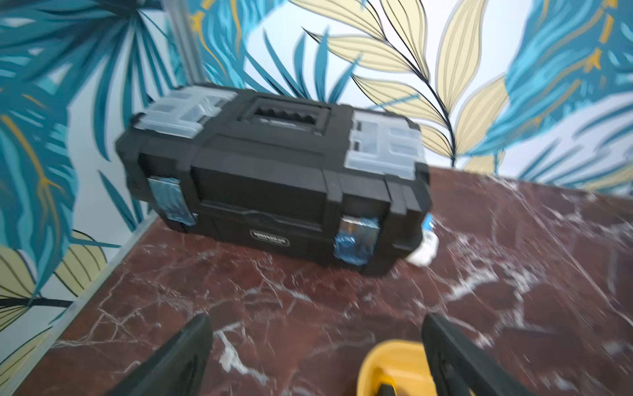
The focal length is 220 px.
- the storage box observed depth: 25 centimeters
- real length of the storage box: 38 centimeters
